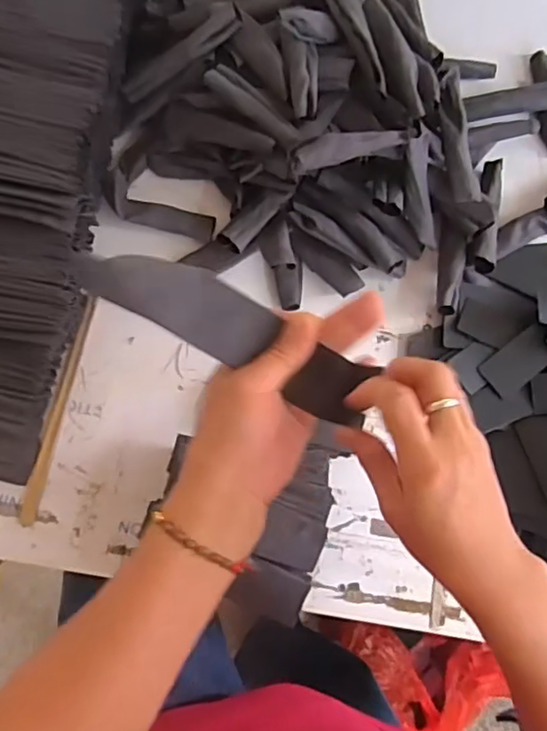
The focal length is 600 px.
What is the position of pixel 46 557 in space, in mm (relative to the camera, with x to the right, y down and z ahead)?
(-226, 192, 628)

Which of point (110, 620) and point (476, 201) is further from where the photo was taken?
point (476, 201)

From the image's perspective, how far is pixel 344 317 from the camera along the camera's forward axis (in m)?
0.389

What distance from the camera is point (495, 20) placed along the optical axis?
32.57 inches

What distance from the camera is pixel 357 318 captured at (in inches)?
15.37

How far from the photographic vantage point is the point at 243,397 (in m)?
0.358

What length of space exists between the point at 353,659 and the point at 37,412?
55.8cm

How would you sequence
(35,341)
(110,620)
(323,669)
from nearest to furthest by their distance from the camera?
(110,620)
(35,341)
(323,669)

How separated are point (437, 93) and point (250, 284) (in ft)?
0.947

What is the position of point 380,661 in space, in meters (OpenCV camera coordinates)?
(0.210, 0.570, 1.175)

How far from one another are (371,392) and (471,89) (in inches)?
23.87

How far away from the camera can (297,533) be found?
589mm

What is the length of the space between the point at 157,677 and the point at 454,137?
574 millimetres

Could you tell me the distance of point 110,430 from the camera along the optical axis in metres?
0.659

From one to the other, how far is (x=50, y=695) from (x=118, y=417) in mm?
353

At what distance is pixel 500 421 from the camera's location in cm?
67.2

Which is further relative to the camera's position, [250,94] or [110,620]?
[250,94]

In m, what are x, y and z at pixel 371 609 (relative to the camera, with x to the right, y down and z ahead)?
(0.103, 0.251, 0.626)

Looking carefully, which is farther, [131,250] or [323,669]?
[323,669]

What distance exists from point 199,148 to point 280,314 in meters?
0.383

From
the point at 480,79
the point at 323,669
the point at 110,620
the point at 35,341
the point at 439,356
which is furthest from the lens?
the point at 323,669

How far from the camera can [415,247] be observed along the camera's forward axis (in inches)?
27.48

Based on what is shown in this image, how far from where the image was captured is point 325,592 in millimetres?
632
